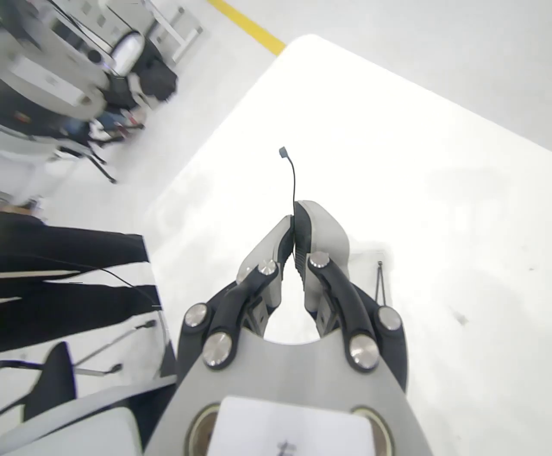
From the camera's point of view, which is nearer: point (446, 346) or the white desk located at (431, 142)?
A: the white desk located at (431, 142)
B: point (446, 346)
B
Camera-to-point (397, 146) range?
A: 17.2 cm
B: 26.2 cm
B
Point (156, 403): how much farther than point (426, 102)?
A: 5.6 cm
B: 23.1 cm
C: 2.7 cm
D: 11.4 cm
B
Please tell me whether point (70, 246) or point (406, 21) is farther from the camera.
A: point (406, 21)
B: point (70, 246)
A
What is the depth value of point (162, 339)?
A: 233.9 cm
B: 132.1 cm
C: 74.6 cm
D: 42.1 cm
B
